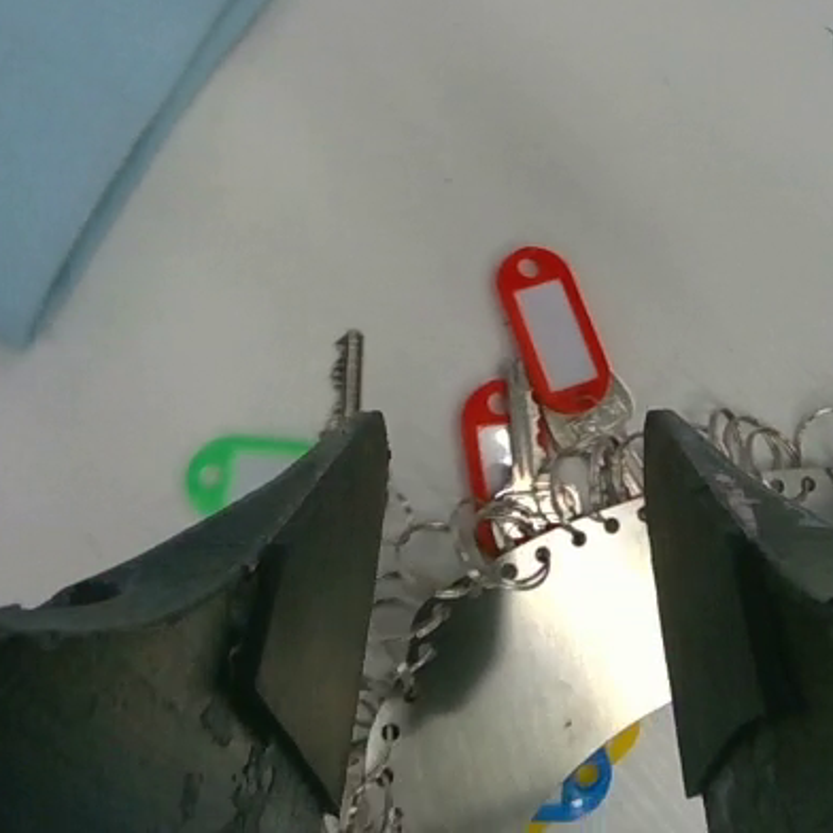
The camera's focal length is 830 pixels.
[request] How far is the green tag at (239, 466) displaced sideways from the gripper fingers? Use a full sentence.
[reply] The lateral offset of the green tag at (239, 466) from the gripper fingertips is 7.0 cm to the left.
